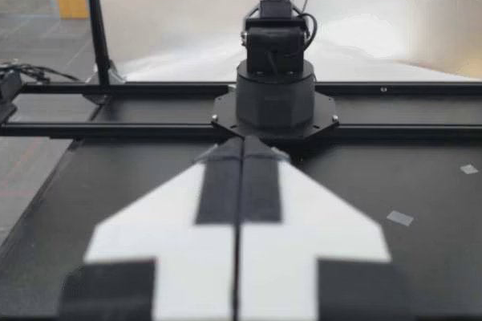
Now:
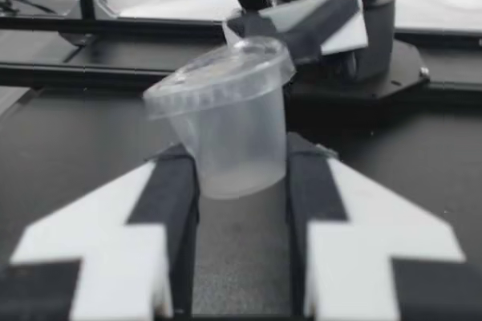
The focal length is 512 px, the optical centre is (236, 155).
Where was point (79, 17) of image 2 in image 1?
[98, 83]
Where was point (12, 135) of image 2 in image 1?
[72, 172]
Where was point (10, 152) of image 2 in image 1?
[73, 184]
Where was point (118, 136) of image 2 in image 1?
[139, 169]
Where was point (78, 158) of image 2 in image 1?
[117, 185]
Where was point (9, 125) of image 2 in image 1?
[68, 166]
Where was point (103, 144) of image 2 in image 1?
[130, 175]
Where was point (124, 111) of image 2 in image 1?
[140, 153]
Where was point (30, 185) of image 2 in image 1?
[92, 203]
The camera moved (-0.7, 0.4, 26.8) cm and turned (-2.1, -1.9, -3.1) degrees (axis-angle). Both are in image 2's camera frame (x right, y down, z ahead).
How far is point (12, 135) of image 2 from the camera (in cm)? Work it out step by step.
In image 1: (72, 172)
Lens distortion: small
Without the rotation = (72, 172) rotated by (2.1, 1.9, 3.1) degrees = (90, 145)
Disparity in x = 90 − 12 = 78 px
Pixels from centre = 90 − 236 = -146 px
Depth = (focal length × move right − pixels from centre × move ahead) ÷ disparity = (512 × (-0.7) − (-146) × 26.8) ÷ 78 = (-358.4 − (-3912.8)) ÷ 78 = 3554.4 ÷ 78 = 45.6 cm
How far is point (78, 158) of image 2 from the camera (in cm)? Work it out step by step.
In image 1: (117, 185)
Lens distortion: small
Without the rotation = (117, 185) rotated by (2.1, 1.9, 3.1) degrees = (134, 160)
Disparity in x = 134 − 78 = 56 px
Pixels from centre = 134 − 236 = -102 px
Depth = (focal length × move right − pixels from centre × move ahead) ÷ disparity = (512 × (-0.7) − (-102) × 26.8) ÷ 56 = (-358.4 − (-2733.6)) ÷ 56 = 2375.2 ÷ 56 = 42.4 cm
